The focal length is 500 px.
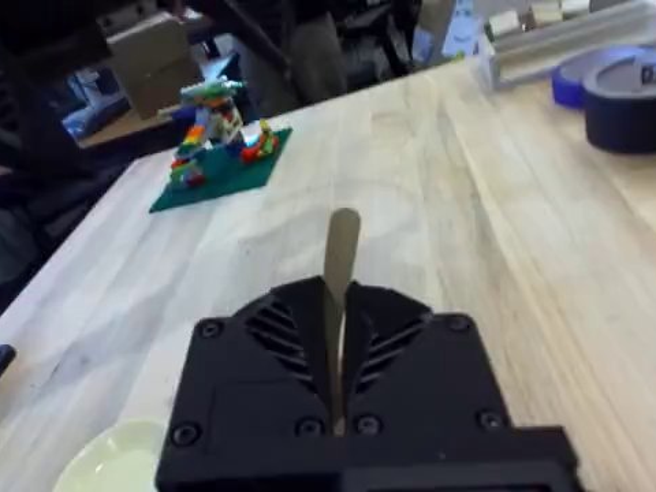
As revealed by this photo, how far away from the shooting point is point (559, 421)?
237 millimetres

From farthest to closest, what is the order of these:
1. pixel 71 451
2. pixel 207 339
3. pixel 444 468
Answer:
pixel 71 451 → pixel 207 339 → pixel 444 468

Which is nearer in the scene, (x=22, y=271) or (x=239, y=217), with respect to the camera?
(x=239, y=217)

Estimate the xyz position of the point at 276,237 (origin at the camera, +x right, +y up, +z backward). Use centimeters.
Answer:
(-4.8, 0.8, -47.0)

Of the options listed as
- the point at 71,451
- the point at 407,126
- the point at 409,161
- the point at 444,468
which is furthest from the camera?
the point at 407,126

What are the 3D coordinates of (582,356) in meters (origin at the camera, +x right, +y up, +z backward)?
(0.133, -0.057, -0.260)

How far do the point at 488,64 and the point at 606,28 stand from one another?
127 millimetres

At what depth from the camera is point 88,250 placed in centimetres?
59.1

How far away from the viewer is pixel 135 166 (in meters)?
0.812

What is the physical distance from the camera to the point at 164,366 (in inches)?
14.41

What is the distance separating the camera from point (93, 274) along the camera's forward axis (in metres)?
0.533

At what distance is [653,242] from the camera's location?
0.308 meters

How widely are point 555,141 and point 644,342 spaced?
0.787 feet

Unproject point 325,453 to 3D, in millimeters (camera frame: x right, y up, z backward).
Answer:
(0, -41, -99)

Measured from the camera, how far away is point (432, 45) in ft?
4.931

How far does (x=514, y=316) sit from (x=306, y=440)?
225 millimetres

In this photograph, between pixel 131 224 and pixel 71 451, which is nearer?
pixel 71 451

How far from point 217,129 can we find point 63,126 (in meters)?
0.432

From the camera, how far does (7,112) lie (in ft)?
0.639

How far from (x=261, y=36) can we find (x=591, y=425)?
0.237m

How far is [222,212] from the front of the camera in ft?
1.814

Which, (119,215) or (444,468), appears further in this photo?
(119,215)

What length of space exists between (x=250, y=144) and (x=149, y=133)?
26.33 inches
